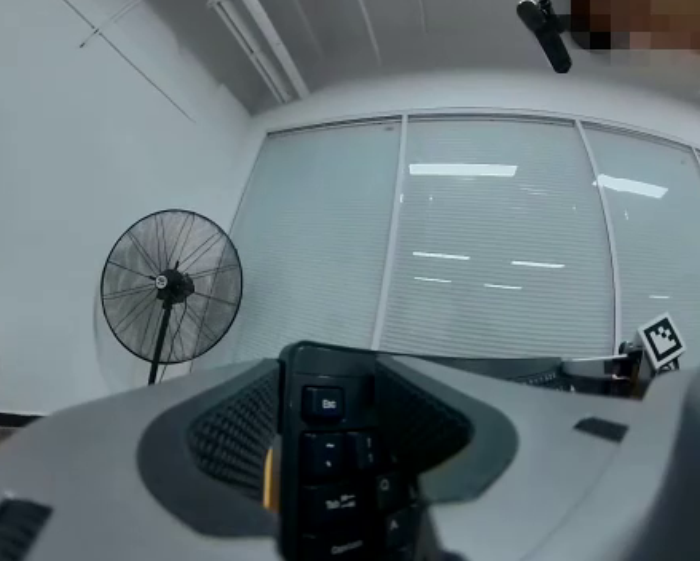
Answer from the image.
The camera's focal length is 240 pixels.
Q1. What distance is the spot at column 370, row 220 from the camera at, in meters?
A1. 1.188 m

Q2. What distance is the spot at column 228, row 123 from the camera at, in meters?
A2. 1.409 m

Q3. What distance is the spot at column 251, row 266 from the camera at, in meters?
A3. 1.315 m

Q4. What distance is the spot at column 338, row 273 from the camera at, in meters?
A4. 1.177 m

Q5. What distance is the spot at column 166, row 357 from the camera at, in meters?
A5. 0.964 m

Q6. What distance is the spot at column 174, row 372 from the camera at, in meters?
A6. 1.201 m

